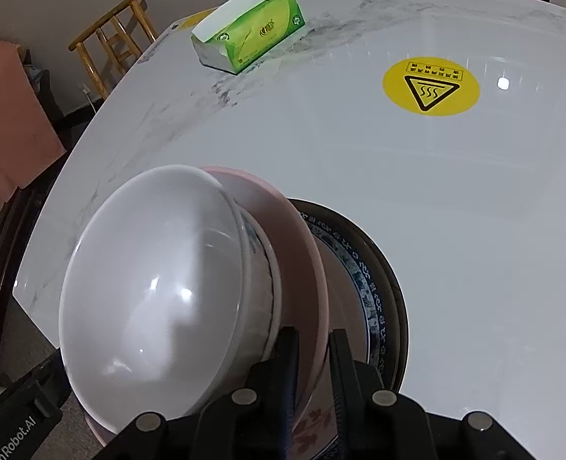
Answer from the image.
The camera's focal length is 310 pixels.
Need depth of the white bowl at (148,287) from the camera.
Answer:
Estimated at 6.3 in.
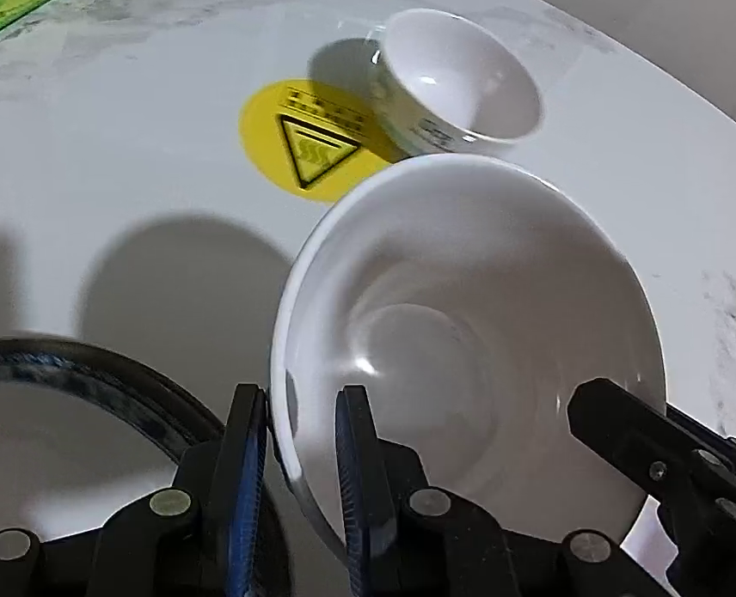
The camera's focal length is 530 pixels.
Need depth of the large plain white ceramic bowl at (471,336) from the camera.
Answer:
Estimated at 6.8 in.
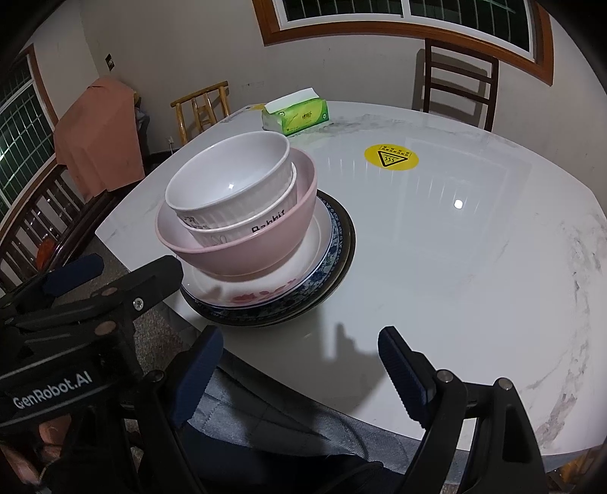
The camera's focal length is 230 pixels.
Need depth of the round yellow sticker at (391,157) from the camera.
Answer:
Estimated at 13.9 in.
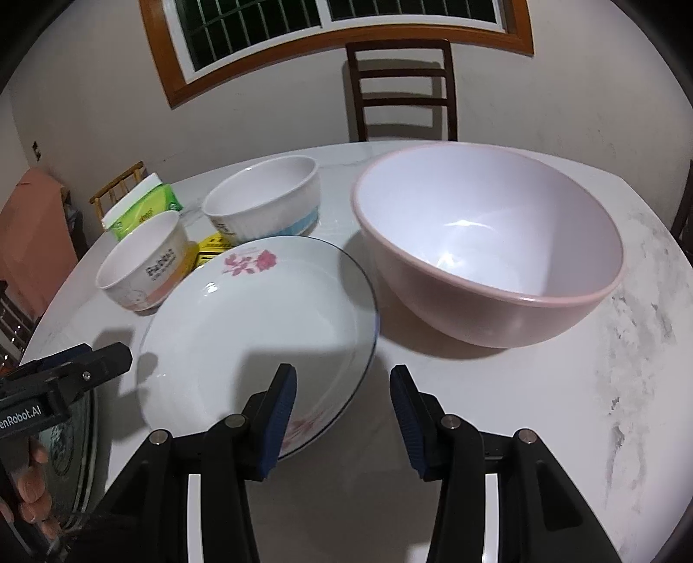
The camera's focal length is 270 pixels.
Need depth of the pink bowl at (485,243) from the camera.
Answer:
Estimated at 7.1 in.
